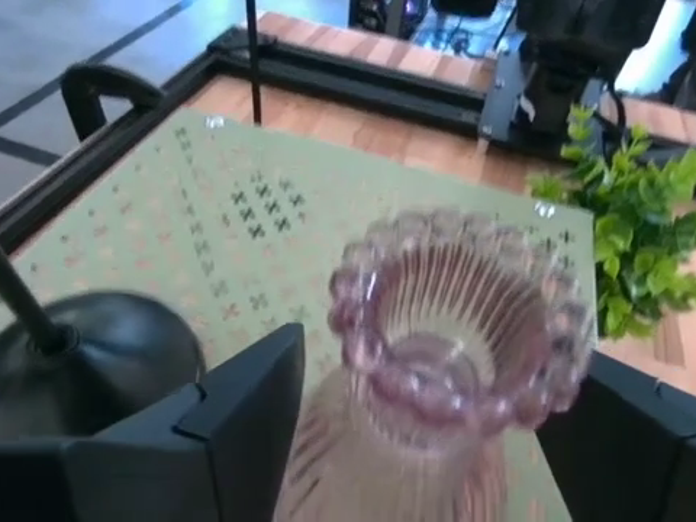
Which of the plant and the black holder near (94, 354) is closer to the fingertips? black holder
